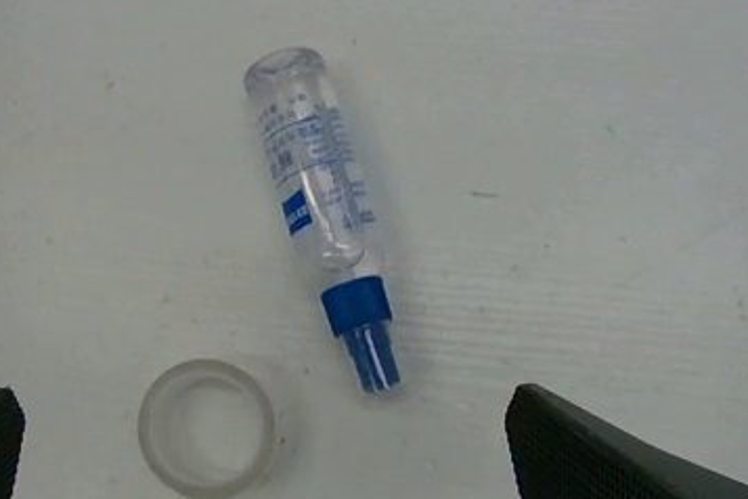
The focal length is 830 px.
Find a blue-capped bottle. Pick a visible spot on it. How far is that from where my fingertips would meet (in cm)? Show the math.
Where the fingertips would meet: at (264, 393), depth ≈ 14.9 cm
Blue-capped bottle: at (309, 149), depth ≈ 29.4 cm
Forward = object depth - fingertip depth = 29.4 - 14.9 = 14.5 cm
Right of the fingertips ≈ 1.4 cm
Down from the fingertips ≈ -6.9 cm
Total distance = √(forward² + right² + down²) = √(14.5² + 1.4² + (-6.9)²) = 16.1 cm
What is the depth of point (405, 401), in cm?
30.1
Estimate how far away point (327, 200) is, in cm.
29.0
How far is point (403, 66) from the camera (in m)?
0.325
